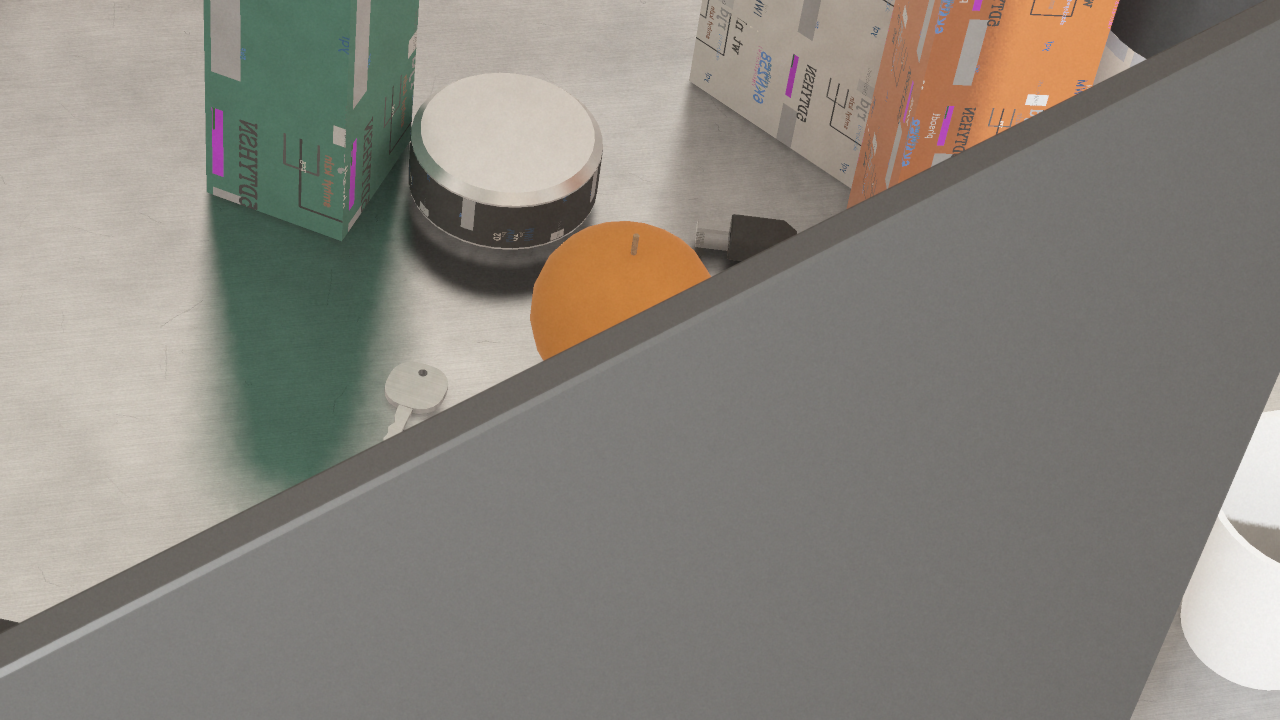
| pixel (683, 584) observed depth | 0.569 m. |
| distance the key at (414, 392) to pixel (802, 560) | 0.521 m. |
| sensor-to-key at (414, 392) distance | 1.104 m. |
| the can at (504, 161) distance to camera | 1.156 m. |
